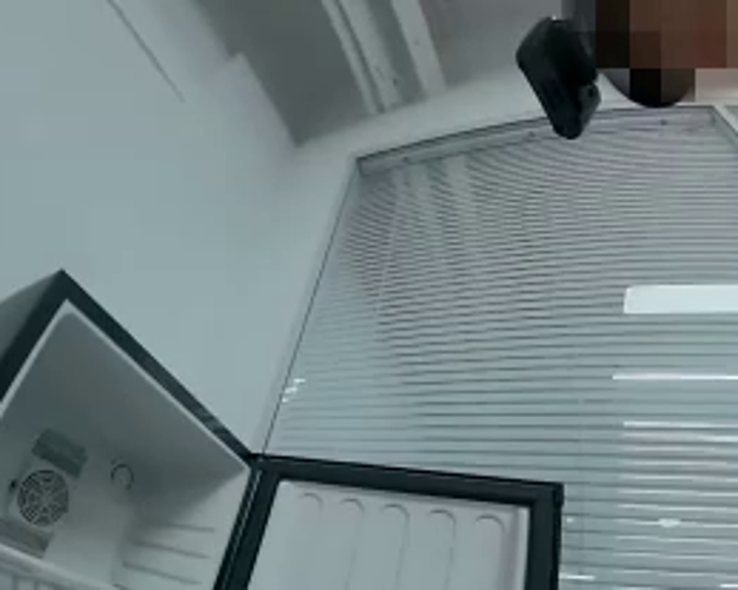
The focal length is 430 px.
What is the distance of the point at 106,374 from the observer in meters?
0.435

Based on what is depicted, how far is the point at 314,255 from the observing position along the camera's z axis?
44.61 inches

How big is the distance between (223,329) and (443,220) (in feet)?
1.990

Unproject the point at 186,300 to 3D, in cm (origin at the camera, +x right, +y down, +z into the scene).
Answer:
(-43.6, -0.2, 100.1)

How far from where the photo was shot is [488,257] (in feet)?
3.243

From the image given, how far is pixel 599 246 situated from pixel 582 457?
496 millimetres

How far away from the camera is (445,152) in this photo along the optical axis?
1.413 meters

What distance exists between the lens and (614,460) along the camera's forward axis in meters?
0.591

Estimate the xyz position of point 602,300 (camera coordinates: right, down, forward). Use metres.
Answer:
(0.442, -0.007, 0.822)

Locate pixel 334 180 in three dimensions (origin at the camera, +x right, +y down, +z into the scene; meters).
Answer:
(-0.100, -0.359, 1.405)

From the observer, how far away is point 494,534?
0.470 m

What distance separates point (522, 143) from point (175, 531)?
53.06 inches

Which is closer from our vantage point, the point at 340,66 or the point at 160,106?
the point at 160,106

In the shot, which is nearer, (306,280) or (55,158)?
(55,158)

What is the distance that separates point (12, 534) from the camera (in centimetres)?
37.7

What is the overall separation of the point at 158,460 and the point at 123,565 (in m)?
0.185

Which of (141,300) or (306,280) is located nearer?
(141,300)

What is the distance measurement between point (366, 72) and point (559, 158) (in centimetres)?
78.7

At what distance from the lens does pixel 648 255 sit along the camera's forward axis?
0.881 m

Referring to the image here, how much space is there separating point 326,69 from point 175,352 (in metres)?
1.459

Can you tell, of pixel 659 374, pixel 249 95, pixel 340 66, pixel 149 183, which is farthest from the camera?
pixel 340 66

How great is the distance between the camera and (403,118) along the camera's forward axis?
1.619m

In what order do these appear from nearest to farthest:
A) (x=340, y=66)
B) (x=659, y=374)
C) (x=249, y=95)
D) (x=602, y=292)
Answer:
(x=659, y=374), (x=602, y=292), (x=249, y=95), (x=340, y=66)
